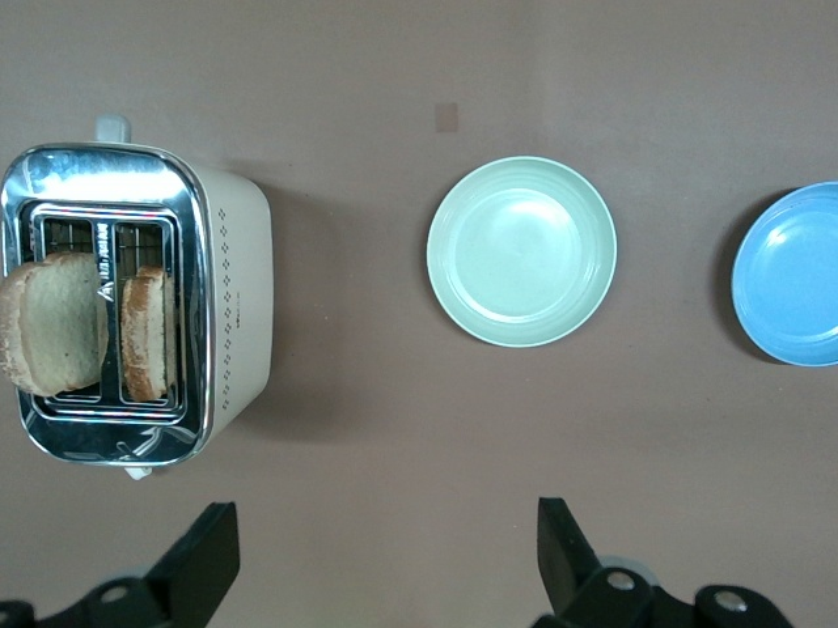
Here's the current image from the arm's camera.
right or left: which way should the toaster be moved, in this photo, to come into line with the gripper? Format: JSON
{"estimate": "right"}
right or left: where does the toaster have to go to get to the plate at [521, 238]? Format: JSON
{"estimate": "right"}
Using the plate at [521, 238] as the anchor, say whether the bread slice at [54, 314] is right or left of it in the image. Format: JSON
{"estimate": "left"}
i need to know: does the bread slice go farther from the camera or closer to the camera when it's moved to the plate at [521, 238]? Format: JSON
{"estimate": "farther"}
